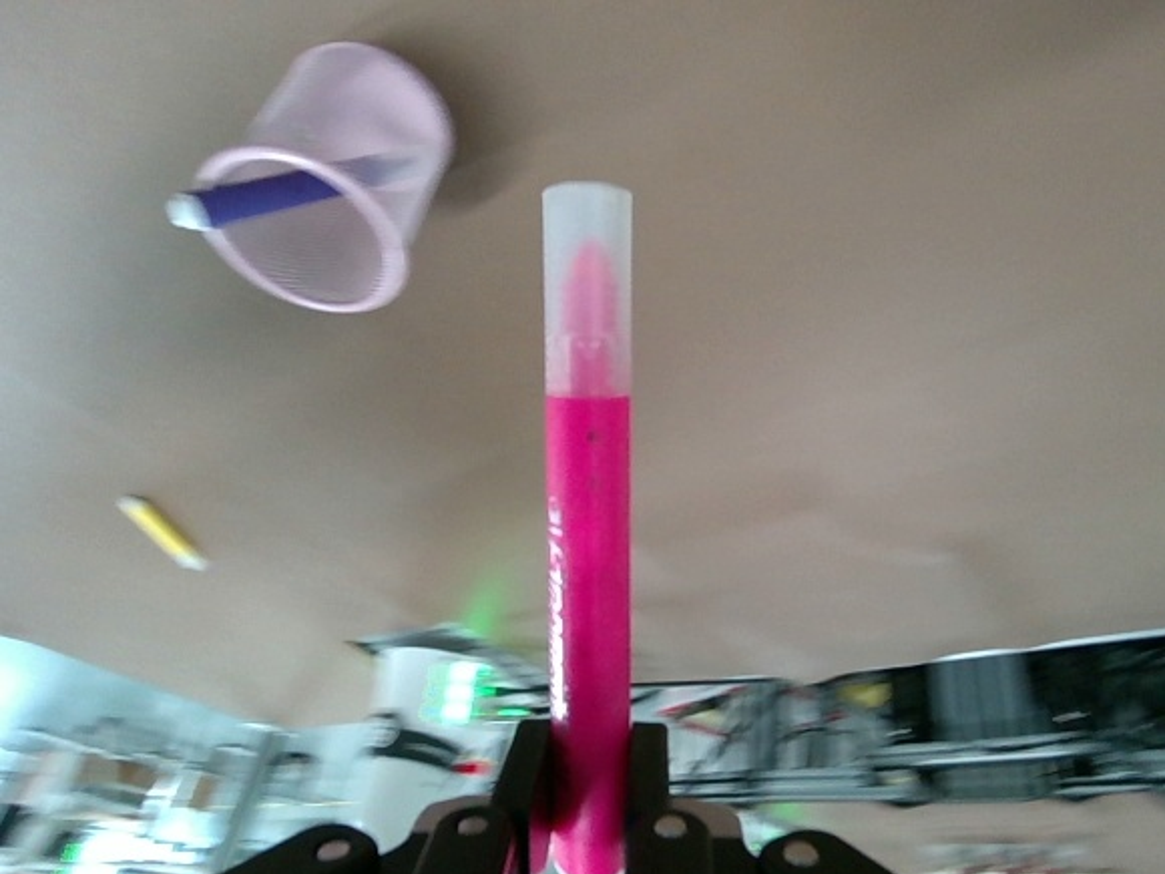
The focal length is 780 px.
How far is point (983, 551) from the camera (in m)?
0.677
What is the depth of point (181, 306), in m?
0.537
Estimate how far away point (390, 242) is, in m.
0.344
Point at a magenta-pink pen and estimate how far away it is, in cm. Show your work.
Location: (583, 543)
Edges: (549, 540), (630, 542)
Size in the image = √((630 − 549)² + (542 − 540)²) = 81 px
Physical size ≈ 1.4 cm
Depth = focal length × physical size ÷ size in the image = 780 × 1.4 ÷ 81 = 13.5 cm
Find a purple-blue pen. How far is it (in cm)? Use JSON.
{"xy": [272, 195], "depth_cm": 35.2}
